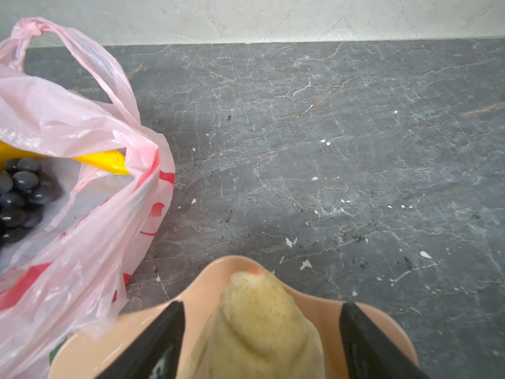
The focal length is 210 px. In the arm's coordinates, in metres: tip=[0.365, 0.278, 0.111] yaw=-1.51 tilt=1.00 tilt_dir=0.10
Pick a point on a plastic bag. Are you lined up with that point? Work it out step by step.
Plastic bag: at (72, 137)
Going straight down, the gripper lands at: (261, 310)
Offset right in the image: about -0.146 m
Offset up in the image: about 0.110 m
Image right, in the arm's axes = (cos(yaw), sin(yaw)) = (cos(-1.51), sin(-1.51)) = (0.061, -0.998)
Image up, in the arm's axes = (-sin(yaw), cos(yaw)) = (0.998, 0.061)
Move = offset right * image right + offset up * image up = -0.146 * (0.061, -0.998) + 0.110 * (0.998, 0.061) = (0.101, 0.152) m
Goal = tip + move = (0.365, 0.278) + (0.101, 0.152) = (0.466, 0.430) m
Length of the move = sqrt(0.101^2 + 0.152^2) = 0.182 m
Lined up (within 0.02 m)? 0.182 >= 0.02, so no
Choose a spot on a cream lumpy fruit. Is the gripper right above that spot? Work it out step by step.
Cream lumpy fruit: at (258, 321)
Going straight down, the gripper lands at: (261, 310)
Offset right in the image: about -0.001 m
Offset up in the image: about -0.004 m
Image right, in the arm's axes = (cos(yaw), sin(yaw)) = (cos(-1.51), sin(-1.51)) = (0.061, -0.998)
Image up, in the arm's axes = (-sin(yaw), cos(yaw)) = (0.998, 0.061)
Move = offset right * image right + offset up * image up = -0.001 * (0.061, -0.998) + (-0.004) * (0.998, 0.061) = (-0.004, 0.001) m
Goal = tip + move = (0.365, 0.278) + (-0.004, 0.001) = (0.361, 0.279) m
Length of the move = sqrt((-0.004)^2 + 0.001^2) = 0.004 m
Lined up (within 0.02 m)? 0.004 < 0.02, so yes
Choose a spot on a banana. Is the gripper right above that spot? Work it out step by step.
Banana: at (105, 160)
Going straight down, the gripper lands at: (261, 310)
Offset right in the image: about -0.153 m
Offset up in the image: about 0.123 m
Image right, in the arm's axes = (cos(yaw), sin(yaw)) = (cos(-1.51), sin(-1.51)) = (0.061, -0.998)
Image up, in the arm's axes = (-sin(yaw), cos(yaw)) = (0.998, 0.061)
Move = offset right * image right + offset up * image up = -0.153 * (0.061, -0.998) + 0.123 * (0.998, 0.061) = (0.113, 0.160) m
Goal = tip + move = (0.365, 0.278) + (0.113, 0.160) = (0.478, 0.438) m
Length of the move = sqrt(0.113^2 + 0.160^2) = 0.196 m
Lined up (within 0.02 m)? 0.196 >= 0.02, so no
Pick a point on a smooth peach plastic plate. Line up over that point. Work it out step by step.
Smooth peach plastic plate: at (203, 288)
Going straight down, the gripper lands at: (261, 310)
Offset right in the image: about -0.041 m
Offset up in the image: about 0.015 m
Image right, in the arm's axes = (cos(yaw), sin(yaw)) = (cos(-1.51), sin(-1.51)) = (0.061, -0.998)
Image up, in the arm's axes = (-sin(yaw), cos(yaw)) = (0.998, 0.061)
Move = offset right * image right + offset up * image up = -0.041 * (0.061, -0.998) + 0.015 * (0.998, 0.061) = (0.012, 0.042) m
Goal = tip + move = (0.365, 0.278) + (0.012, 0.042) = (0.377, 0.320) m
Length of the move = sqrt(0.012^2 + 0.042^2) = 0.044 m
Lined up before moving (within 0.02 m)? 0.044 >= 0.02, so no
